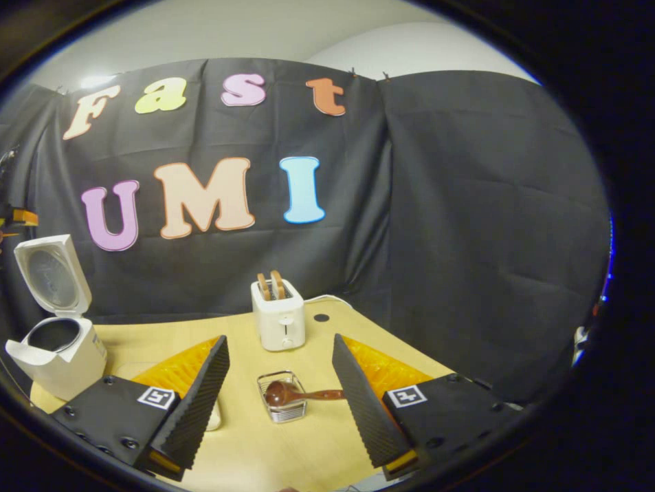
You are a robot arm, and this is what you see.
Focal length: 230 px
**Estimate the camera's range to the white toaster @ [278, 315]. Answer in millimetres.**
486 mm

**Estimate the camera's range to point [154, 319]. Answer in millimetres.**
618 mm

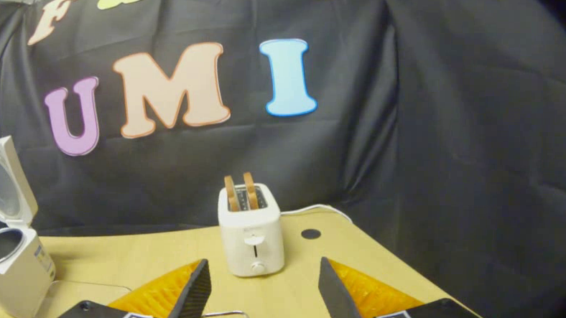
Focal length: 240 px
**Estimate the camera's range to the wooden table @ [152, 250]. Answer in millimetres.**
486 mm

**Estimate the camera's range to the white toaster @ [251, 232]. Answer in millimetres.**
379 mm

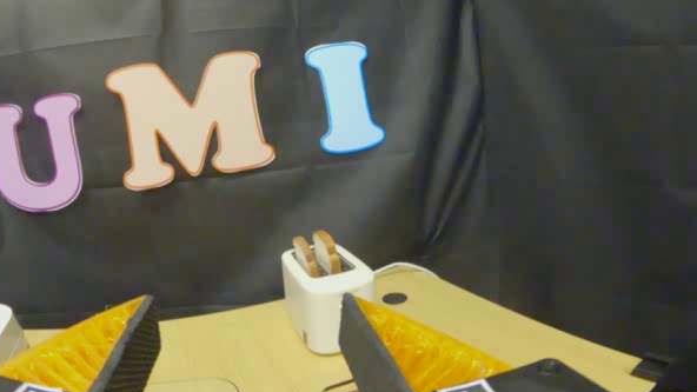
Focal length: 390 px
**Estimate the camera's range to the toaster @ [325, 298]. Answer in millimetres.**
558 mm

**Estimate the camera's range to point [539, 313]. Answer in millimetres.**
994 mm

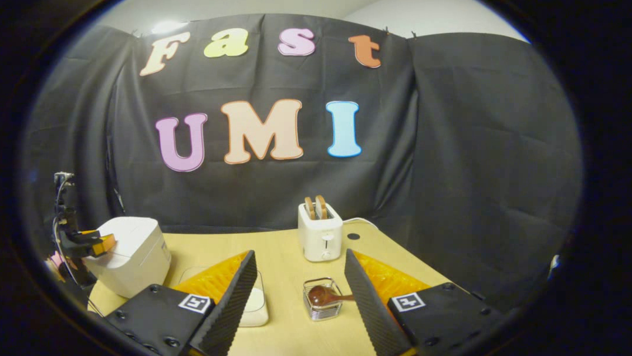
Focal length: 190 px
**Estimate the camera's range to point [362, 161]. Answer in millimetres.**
875 mm

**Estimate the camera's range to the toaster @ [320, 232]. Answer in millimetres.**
523 mm

